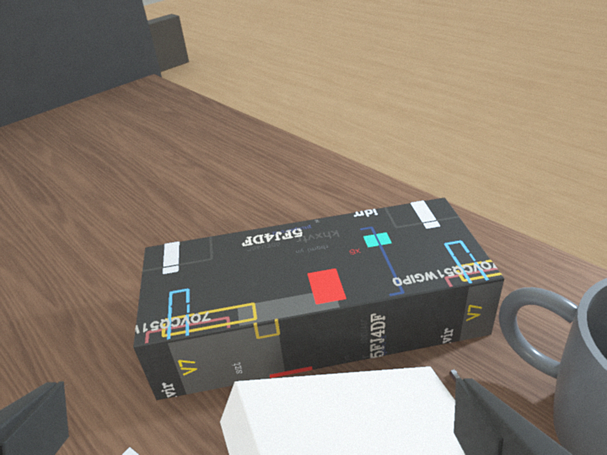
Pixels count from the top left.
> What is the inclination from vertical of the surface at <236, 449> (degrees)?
24 deg
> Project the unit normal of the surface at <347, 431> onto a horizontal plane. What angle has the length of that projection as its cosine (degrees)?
66 deg
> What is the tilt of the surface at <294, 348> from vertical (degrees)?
0 deg
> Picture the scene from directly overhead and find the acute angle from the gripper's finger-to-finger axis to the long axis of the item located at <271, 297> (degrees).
9 deg
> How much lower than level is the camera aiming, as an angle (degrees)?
37 deg
